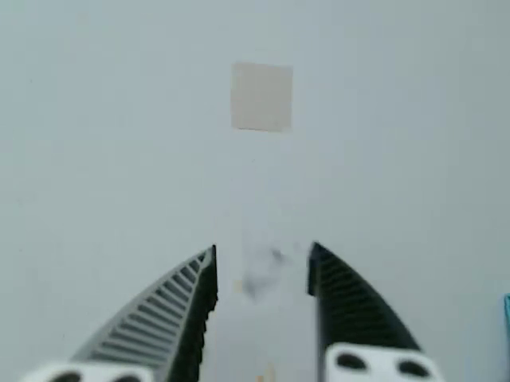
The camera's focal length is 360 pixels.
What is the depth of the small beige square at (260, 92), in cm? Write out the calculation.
Actual size ≈ 5.5 cm
Edges: (259, 130), (262, 63)
Size in the image = sqrt((262 - 259)^2 + (130 - 63)^2) = 67 px
Depth = focal length * actual size / size in the image = 360 * 5.5 / 67 = 29.6 cm
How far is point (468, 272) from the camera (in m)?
0.400
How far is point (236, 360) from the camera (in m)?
0.330
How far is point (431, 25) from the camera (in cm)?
33.8
